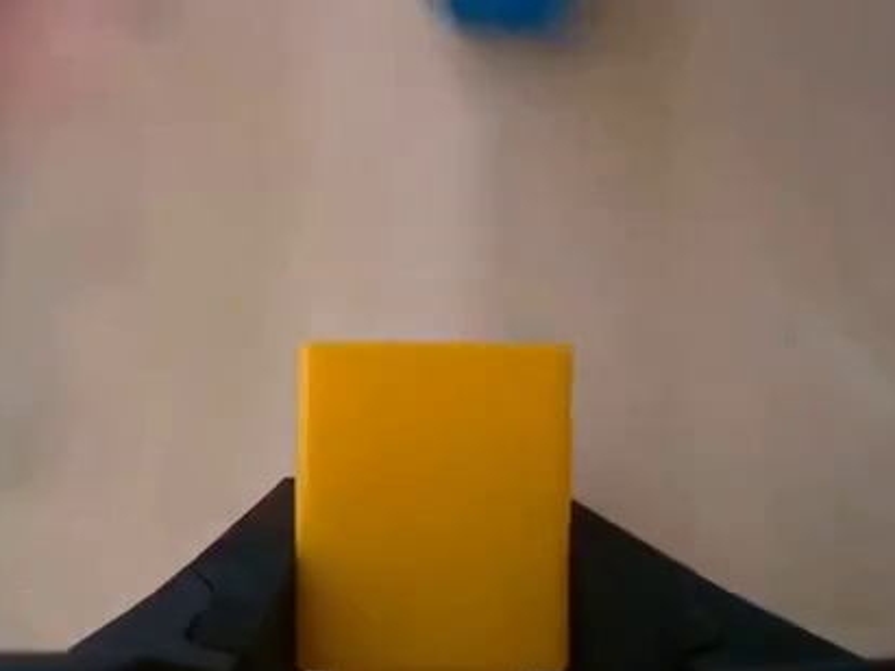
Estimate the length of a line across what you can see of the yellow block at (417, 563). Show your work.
True size ≈ 2.9 cm
Endpoints: (298, 562), (564, 565)
Size in the image = √((564 − 298)² + (565 − 562)²) = 266 px
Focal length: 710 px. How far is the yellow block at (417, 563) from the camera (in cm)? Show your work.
Distance from the camera = focal length × true size ÷ size in the image = 710 × 2.9 ÷ 266 = 7.7 cm
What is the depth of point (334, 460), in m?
0.079
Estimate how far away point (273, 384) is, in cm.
17.3
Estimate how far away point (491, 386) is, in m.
0.078
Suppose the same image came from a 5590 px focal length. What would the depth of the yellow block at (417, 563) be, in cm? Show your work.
Distance from the camera = focal length × true size ÷ size in the image = 5590 × 2.9 ÷ 266 = 60.9 cm
